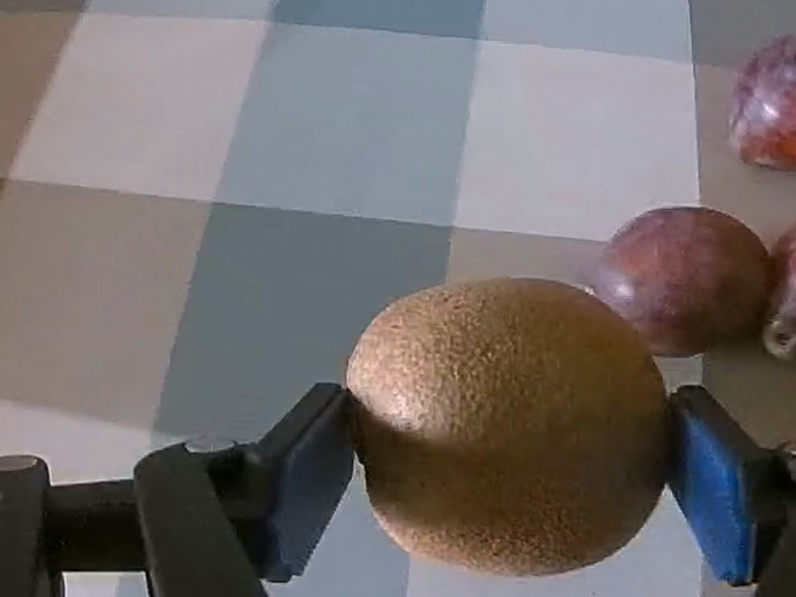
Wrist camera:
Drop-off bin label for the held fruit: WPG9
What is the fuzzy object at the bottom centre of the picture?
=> Kiwi
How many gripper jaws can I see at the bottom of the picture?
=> Two
How far is the brown kiwi at (x=509, y=428) from where the picture was taken in metres? Return JSON.
=> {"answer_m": 0.123}
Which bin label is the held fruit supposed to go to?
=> The held fruit should go to bin WPG9.
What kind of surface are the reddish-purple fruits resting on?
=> A checked cloth
I'm about to grab the brown kiwi at (x=509, y=428). How wide is it in metres? Return JSON.
=> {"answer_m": 0.048}
